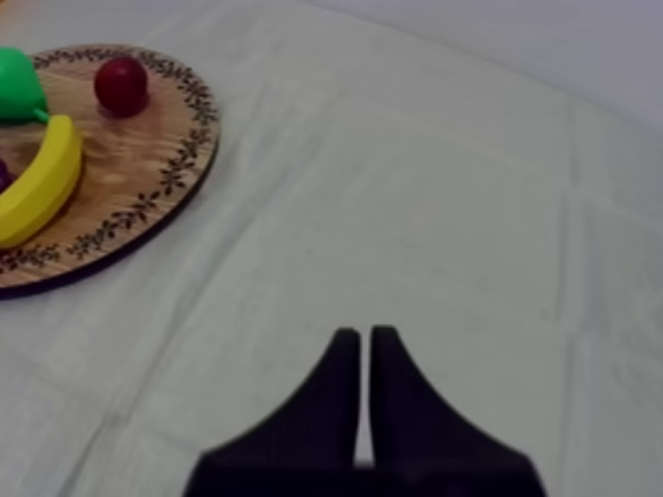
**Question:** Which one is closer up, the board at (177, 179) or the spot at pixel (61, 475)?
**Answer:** Of the spot at pixel (61, 475) and the board at (177, 179), the one nearer the lens is the spot at pixel (61, 475).

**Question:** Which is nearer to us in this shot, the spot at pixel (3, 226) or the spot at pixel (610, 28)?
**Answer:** Checking the spot at pixel (3, 226) against the spot at pixel (610, 28), the one with less depth is the spot at pixel (3, 226).

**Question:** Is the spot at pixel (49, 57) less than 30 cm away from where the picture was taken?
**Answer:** Nope

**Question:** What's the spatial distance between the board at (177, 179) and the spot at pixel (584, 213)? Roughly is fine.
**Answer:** The actual distance between the board at (177, 179) and the spot at pixel (584, 213) is close to 34 cm.

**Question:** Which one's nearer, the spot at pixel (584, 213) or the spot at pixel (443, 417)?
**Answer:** Between the spot at pixel (584, 213) and the spot at pixel (443, 417), the one that comes first in depth is the spot at pixel (443, 417).

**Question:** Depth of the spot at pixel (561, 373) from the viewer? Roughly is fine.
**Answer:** The depth of the spot at pixel (561, 373) is 31 cm.

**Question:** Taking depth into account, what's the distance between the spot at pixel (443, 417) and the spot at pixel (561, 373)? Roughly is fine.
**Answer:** The straight-line distance between the spot at pixel (443, 417) and the spot at pixel (561, 373) is 27 cm.

